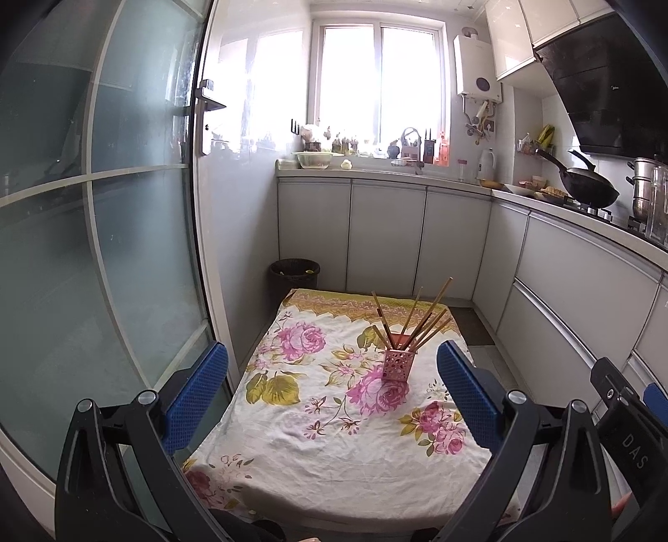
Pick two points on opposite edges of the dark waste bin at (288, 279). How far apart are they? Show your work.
True size ~ 28.2 cm
Edge pixels: (269, 288), (317, 264)
Size in the image = sqrt((317 - 269)**2 + (288 - 264)**2) = 54 px
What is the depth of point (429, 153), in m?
1.65
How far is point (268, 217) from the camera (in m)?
1.27
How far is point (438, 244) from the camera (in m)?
1.36
